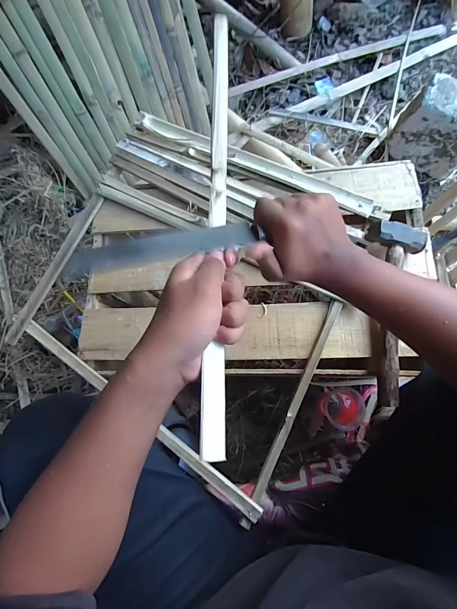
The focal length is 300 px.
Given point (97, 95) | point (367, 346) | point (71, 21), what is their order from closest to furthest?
1. point (367, 346)
2. point (71, 21)
3. point (97, 95)

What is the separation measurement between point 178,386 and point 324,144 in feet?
2.860

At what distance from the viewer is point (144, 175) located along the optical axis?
58.5 cm

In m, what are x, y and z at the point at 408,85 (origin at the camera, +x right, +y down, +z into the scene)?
(0.534, -0.651, 0.892)

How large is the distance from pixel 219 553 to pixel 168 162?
625mm

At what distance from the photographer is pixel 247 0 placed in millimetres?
948

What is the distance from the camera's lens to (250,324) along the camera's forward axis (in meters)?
0.495

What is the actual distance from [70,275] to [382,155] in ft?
3.148

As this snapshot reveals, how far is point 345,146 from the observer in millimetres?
879

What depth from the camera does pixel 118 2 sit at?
0.653 metres

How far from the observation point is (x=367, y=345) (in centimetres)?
46.3

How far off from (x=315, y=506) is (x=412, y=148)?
855 millimetres

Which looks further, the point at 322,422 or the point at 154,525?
the point at 322,422

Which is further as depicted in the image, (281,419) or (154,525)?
(281,419)

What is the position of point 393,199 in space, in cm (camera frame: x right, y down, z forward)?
(27.9, -17.7, 50.9)

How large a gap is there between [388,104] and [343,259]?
34.43 inches

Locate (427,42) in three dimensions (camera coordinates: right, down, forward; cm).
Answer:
(59.8, -79.1, 90.5)

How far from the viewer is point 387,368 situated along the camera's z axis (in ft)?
1.408

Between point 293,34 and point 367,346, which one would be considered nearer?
point 367,346

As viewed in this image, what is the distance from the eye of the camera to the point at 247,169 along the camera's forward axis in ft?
1.801

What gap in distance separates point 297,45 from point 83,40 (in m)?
0.670

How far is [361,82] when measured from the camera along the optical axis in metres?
0.898

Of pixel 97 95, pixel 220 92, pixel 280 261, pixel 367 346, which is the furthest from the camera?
pixel 97 95
